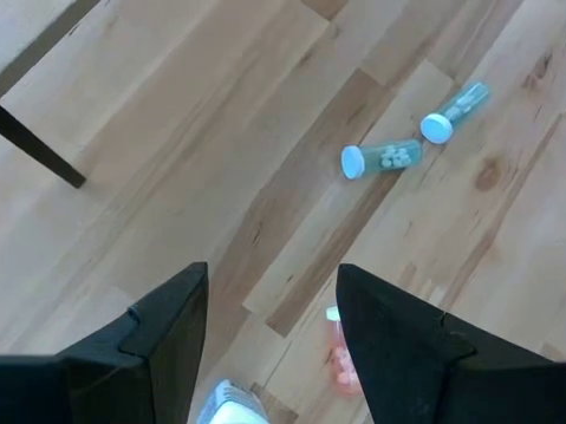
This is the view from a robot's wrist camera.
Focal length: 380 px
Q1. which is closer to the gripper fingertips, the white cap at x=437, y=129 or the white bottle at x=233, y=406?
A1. the white bottle

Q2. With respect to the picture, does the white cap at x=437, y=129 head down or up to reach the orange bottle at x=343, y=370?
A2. down

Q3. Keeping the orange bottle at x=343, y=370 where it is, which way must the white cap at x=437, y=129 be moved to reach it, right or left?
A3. left

